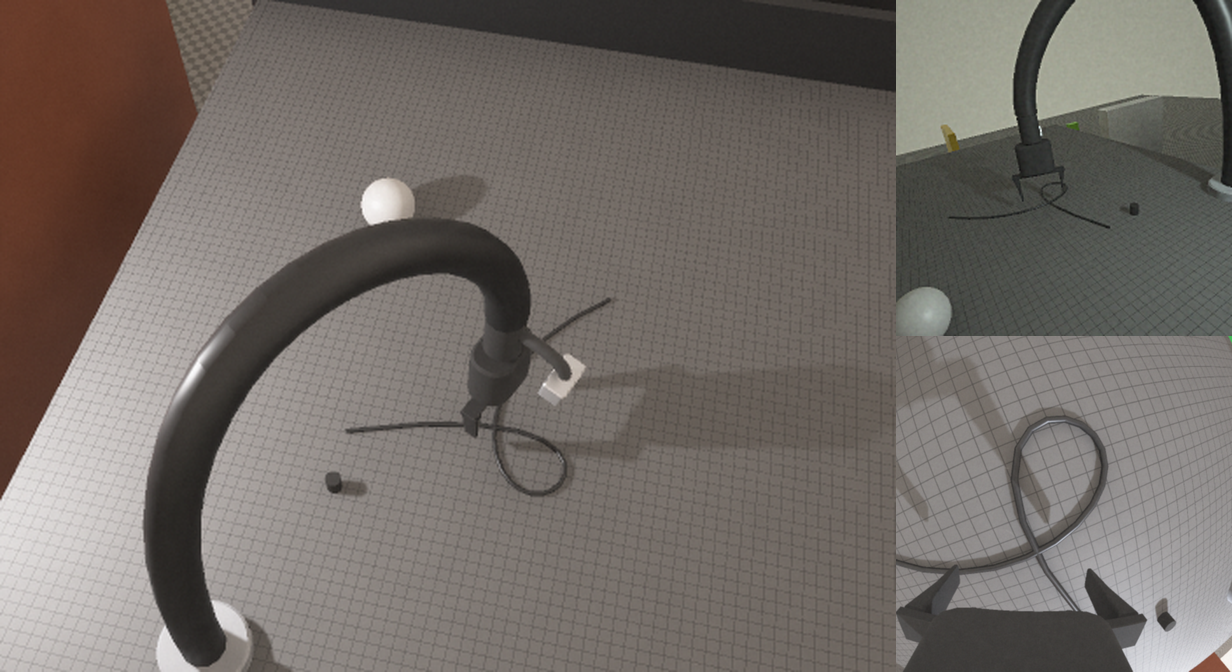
camera to the cap near (1166, 621) distance pls It's roughly 17.9 centimetres from the lens.
Give the depth of the spot at pixel (922, 343) relative to the camera. Estimated at 9.0 centimetres.
Roughly how far is the spot at pixel (1199, 600) from the cap near (1166, 621) in the actual scene? That's roughly 7.8 centimetres.
Measure the straight-line distance from the spot at pixel (1035, 583) to the spot at pixel (922, 343). About 22.4 centimetres apart.
Measure the spot at pixel (1092, 463) to the spot at pixel (1135, 608), straight line. That's roughly 15.4 centimetres.
So how far away from us is the spot at pixel (995, 595) in this picture? The camera is 14.4 centimetres from the spot at pixel (995, 595).
